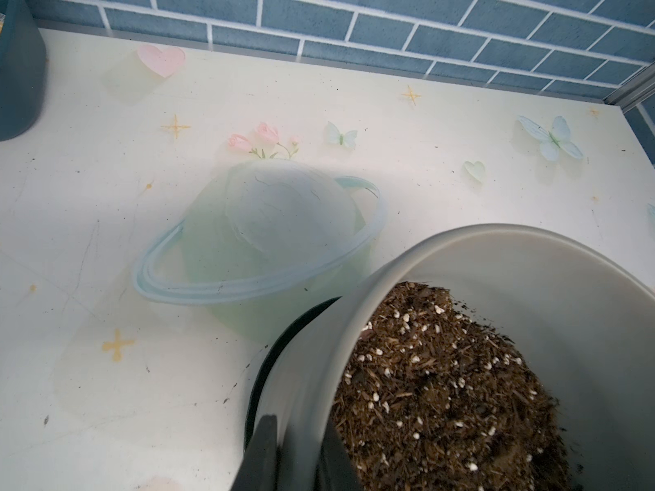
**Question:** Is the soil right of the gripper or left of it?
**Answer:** right

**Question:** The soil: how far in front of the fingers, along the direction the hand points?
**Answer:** 4.4 centimetres

